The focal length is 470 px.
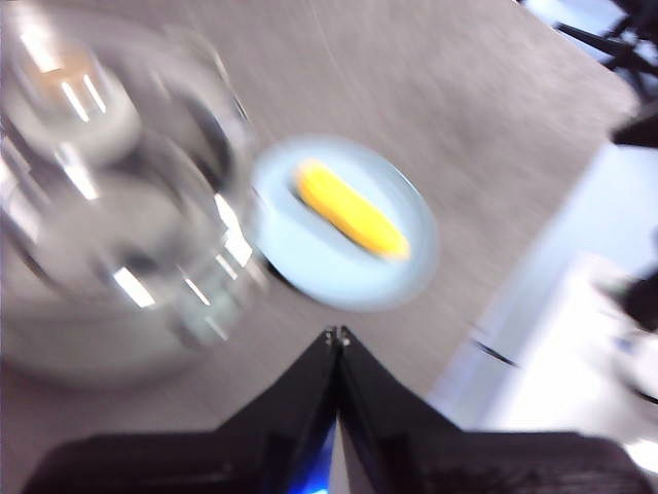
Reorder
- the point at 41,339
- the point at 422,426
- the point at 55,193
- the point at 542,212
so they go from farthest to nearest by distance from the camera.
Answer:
the point at 542,212
the point at 55,193
the point at 41,339
the point at 422,426

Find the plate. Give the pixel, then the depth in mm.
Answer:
(298, 257), 478 mm

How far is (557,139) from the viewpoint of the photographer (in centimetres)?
68.2

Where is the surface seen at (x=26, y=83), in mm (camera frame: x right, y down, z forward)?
(-181, -96, 273)

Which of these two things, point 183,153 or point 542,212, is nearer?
point 183,153

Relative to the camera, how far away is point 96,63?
29.5 cm

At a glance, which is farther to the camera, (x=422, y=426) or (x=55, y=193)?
(x=55, y=193)

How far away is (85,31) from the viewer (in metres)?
0.372

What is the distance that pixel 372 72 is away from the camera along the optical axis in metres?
0.659

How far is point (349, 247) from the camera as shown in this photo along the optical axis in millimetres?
499

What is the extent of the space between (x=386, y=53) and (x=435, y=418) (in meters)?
0.686

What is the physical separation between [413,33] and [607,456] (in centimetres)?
76.9

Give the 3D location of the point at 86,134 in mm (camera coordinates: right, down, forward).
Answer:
(-158, -72, 297)

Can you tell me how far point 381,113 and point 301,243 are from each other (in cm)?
24.0

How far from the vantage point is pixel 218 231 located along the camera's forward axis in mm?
329

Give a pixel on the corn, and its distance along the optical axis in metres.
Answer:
(350, 211), 0.491 metres

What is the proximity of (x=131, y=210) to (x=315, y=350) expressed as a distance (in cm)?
38.2

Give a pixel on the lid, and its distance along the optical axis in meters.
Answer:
(113, 196), 0.439 meters

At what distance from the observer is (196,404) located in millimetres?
390

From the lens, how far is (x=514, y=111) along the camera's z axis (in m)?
0.693
